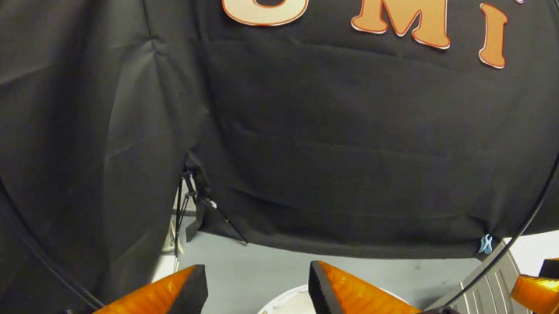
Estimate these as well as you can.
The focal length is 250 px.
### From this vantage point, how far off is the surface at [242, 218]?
The camera is 119.1 cm from the surface at [242, 218].

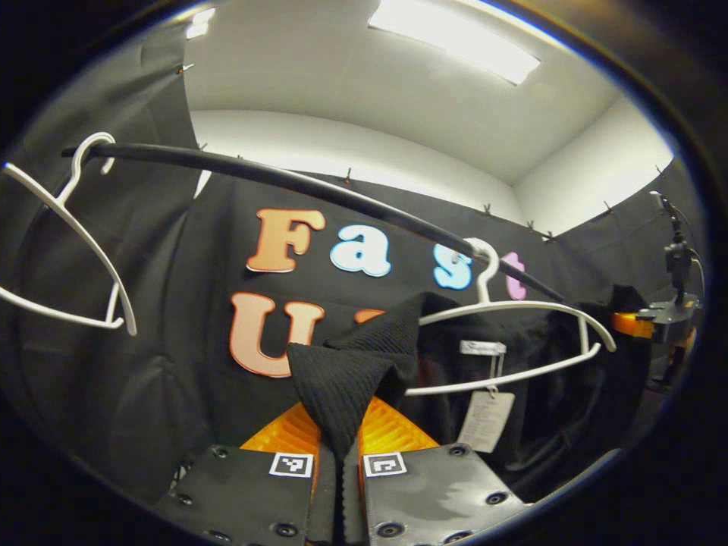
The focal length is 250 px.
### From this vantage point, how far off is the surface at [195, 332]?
The camera is 72.0 cm from the surface at [195, 332].

